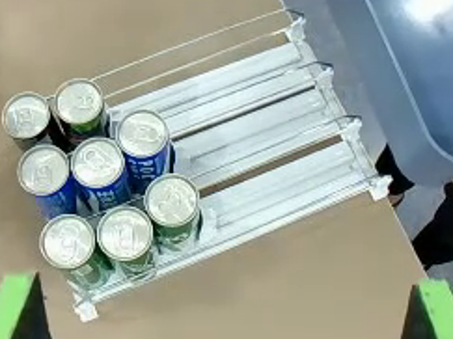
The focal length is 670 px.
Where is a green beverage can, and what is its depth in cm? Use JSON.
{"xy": [71, 250], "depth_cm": 59.7}
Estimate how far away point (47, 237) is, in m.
0.60
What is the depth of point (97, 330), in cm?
70.3
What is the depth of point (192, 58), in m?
0.84
